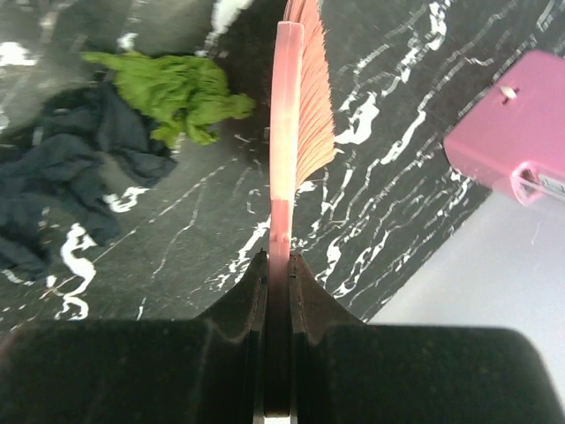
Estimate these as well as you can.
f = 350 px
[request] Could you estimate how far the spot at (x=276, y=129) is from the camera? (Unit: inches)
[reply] ~5.3 inches.
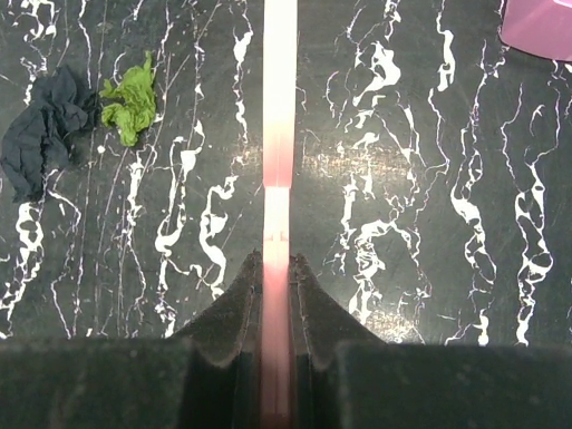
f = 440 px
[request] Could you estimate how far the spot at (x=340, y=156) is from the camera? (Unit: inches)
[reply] ~14.9 inches.
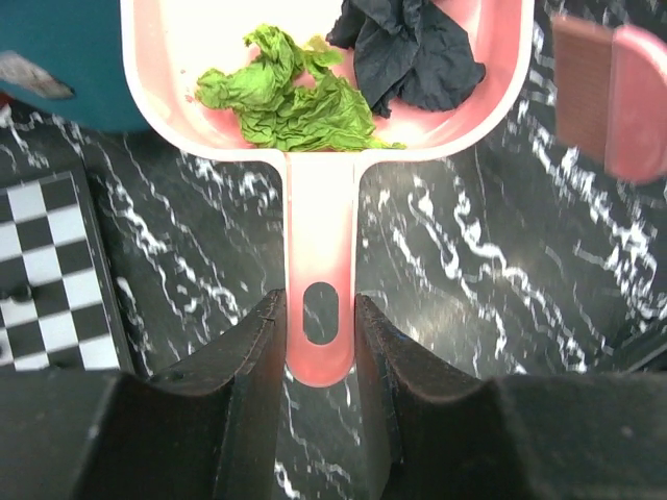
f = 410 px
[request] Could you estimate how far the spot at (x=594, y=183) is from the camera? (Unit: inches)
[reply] ~18.1 inches.
